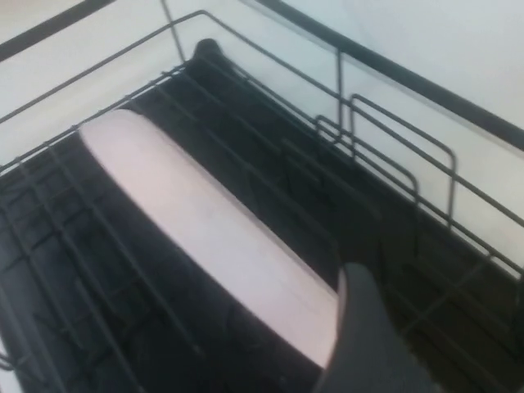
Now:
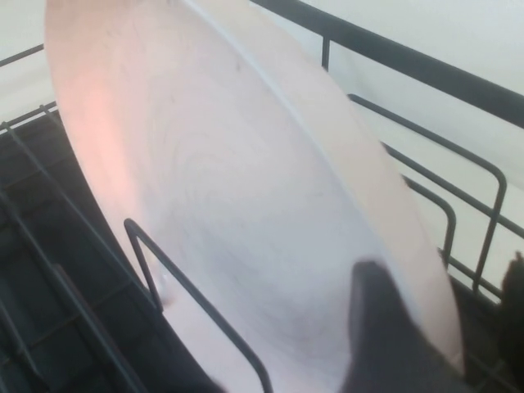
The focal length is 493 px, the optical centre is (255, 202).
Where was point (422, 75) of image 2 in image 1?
[409, 84]
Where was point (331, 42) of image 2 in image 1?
[343, 53]
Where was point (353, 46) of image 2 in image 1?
[362, 59]
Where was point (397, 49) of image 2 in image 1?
[391, 65]
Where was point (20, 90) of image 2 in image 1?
[109, 85]
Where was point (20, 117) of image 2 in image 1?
[111, 107]
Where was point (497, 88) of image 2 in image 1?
[457, 96]
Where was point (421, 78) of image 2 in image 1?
[408, 86]
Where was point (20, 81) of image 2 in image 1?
[109, 78]
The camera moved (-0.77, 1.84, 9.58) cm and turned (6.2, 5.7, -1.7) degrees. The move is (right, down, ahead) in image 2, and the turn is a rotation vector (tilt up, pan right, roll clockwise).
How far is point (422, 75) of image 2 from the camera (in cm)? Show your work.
Match in image 1: (409, 84)
Lens distortion: small
Corrected for the turn = (409, 84) rotated by (-6.2, -5.7, 1.7) degrees = (357, 145)
Disparity in y = 145 − 75 = 70 px
Pixels from centre = 145 − 202 = -57 px
Depth = (focal length × move down − pixels from centre × move ahead) ÷ disparity = (493 × 1.84 − (-57) × 9.58) ÷ 70 = (907.12 − (-546.06)) ÷ 70 = 1453.18 ÷ 70 = 20.8 cm
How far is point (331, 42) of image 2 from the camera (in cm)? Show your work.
Match in image 1: (343, 53)
Lens distortion: small
Corrected for the turn = (343, 53) rotated by (-6.2, -5.7, 1.7) degrees = (295, 113)
Disparity in y = 113 − 42 = 71 px
Pixels from centre = 113 − 202 = -89 px
Depth = (focal length × move down − pixels from centre × move ahead) ÷ disparity = (493 × 1.84 − (-89) × 9.58) ÷ 71 = (907.12 − (-852.62)) ÷ 71 = 1759.74 ÷ 71 = 24.8 cm
